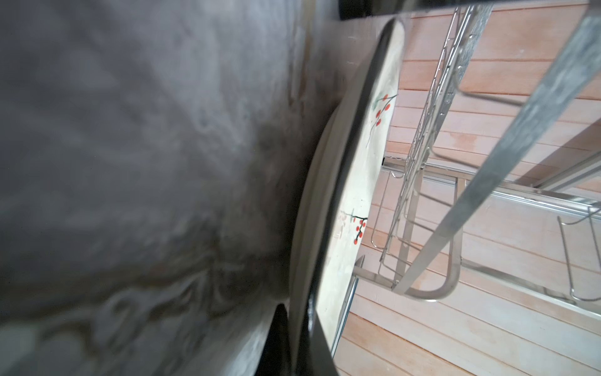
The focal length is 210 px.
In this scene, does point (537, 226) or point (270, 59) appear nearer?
point (270, 59)

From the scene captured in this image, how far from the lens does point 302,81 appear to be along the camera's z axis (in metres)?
0.076

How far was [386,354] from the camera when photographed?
0.563 m

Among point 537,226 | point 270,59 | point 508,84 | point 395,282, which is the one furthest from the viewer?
point 537,226

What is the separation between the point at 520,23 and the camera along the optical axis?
29.0 centimetres

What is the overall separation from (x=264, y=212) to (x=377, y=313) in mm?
656

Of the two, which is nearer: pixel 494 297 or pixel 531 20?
pixel 531 20

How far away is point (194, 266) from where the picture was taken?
52mm

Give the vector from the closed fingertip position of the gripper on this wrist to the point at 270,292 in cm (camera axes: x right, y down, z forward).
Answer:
(-1.0, -0.7, 0.7)

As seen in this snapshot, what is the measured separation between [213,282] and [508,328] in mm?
766

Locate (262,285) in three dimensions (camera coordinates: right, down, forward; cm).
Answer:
(-1.4, 3.7, 9.0)

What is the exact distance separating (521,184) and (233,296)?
78.2 cm

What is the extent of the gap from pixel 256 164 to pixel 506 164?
118 mm

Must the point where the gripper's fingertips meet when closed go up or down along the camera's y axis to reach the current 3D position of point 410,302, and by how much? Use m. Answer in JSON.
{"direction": "down", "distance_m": 0.230}

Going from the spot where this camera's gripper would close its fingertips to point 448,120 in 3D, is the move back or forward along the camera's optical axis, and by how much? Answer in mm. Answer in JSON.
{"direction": "forward", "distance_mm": 384}

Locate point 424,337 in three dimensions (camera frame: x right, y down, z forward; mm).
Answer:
(343, 354, 553)

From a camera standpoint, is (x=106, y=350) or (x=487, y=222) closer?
(x=106, y=350)

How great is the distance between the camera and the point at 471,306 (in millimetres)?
546

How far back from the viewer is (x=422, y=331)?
1.830 feet

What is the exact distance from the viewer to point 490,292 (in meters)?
0.543

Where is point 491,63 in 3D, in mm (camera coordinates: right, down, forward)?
(326, -200, 346)

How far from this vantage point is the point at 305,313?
6.8 cm

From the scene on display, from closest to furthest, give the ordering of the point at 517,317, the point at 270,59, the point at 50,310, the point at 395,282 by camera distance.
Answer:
the point at 50,310 < the point at 270,59 < the point at 395,282 < the point at 517,317

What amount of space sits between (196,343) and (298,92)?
81mm

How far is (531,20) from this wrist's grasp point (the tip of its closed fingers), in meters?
0.459

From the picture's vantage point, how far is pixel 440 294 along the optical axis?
27.8cm

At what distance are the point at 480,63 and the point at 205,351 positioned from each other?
50.8cm
